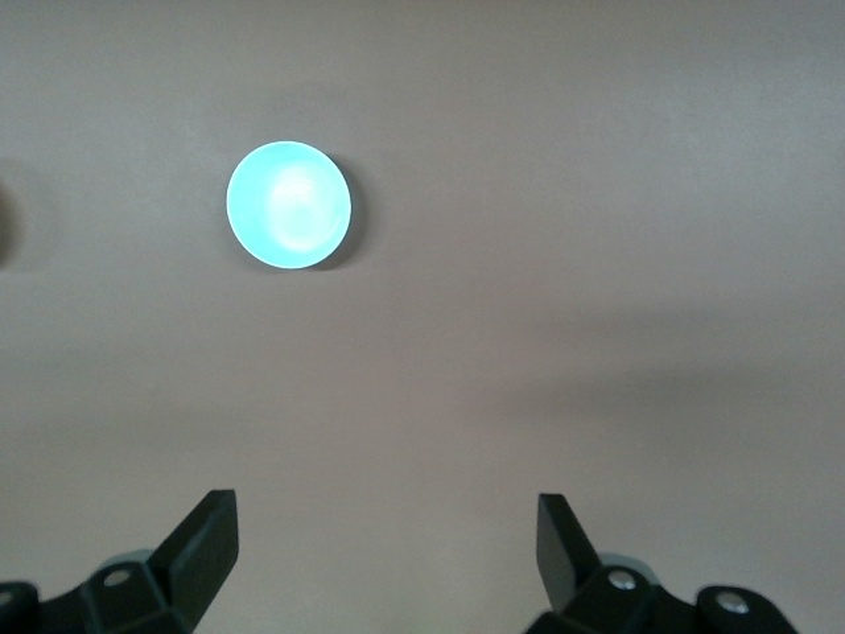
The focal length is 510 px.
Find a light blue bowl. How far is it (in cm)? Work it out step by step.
Pixel: (288, 204)
Opposite edges: (289, 141), (289, 267)
Span in pixels = 267 - 141 = 126 px
Physical span ≈ 12.3 cm
Depth = focal length · physical span / span in pixels = 510 · 12.3 / 126 = 49.8 cm
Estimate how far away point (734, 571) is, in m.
0.60
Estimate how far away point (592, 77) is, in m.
0.51
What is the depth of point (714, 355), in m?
0.56
